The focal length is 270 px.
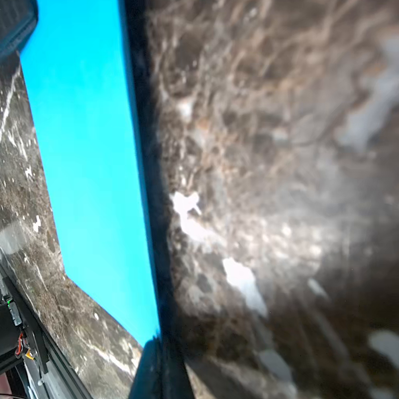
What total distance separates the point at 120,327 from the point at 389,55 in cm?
13.8

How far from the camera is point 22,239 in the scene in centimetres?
25.7

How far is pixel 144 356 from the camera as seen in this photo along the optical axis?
81 millimetres

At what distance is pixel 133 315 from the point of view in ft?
0.340

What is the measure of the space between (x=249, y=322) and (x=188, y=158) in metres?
0.042

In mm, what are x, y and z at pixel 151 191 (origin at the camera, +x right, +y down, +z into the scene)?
(-16, -3, 84)

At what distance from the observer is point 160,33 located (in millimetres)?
64

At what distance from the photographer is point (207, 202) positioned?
70mm

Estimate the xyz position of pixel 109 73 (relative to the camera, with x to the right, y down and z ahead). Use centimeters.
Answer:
(-2.6, -3.3, 7.2)

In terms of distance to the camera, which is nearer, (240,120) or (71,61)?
(240,120)

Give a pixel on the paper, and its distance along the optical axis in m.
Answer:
(91,134), 0.088 m

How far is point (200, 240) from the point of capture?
0.076 meters

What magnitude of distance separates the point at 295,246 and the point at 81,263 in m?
0.112

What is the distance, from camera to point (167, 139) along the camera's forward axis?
7.3 cm

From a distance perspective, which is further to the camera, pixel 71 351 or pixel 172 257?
pixel 71 351

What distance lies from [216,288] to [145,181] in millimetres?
35

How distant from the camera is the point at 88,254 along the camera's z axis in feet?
0.406

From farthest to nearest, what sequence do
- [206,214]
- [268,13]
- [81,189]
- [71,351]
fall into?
1. [71,351]
2. [81,189]
3. [206,214]
4. [268,13]
